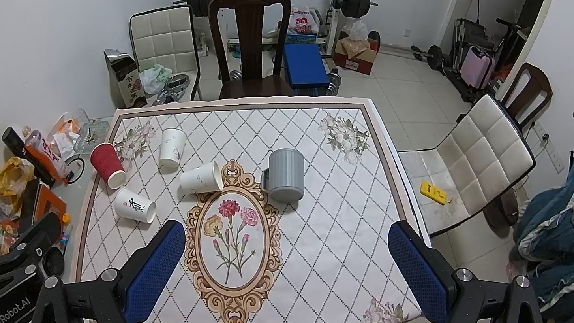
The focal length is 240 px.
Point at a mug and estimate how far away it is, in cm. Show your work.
Pixel: (283, 179)
Edge pixels: (282, 148), (282, 202)
Apparent size = 202 - 148 = 54 px
Real size ≈ 12.1 cm
Depth = focal length · real size / apparent size = 240 · 12.1 / 54 = 53.8 cm
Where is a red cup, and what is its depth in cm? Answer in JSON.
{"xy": [105, 161], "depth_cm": 50.9}
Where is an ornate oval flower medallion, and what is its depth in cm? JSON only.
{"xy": [232, 259], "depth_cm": 47.2}
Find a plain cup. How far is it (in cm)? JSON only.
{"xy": [131, 205], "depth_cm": 46.0}
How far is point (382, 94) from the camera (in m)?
2.006
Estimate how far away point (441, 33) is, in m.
2.301
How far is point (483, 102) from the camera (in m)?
0.783
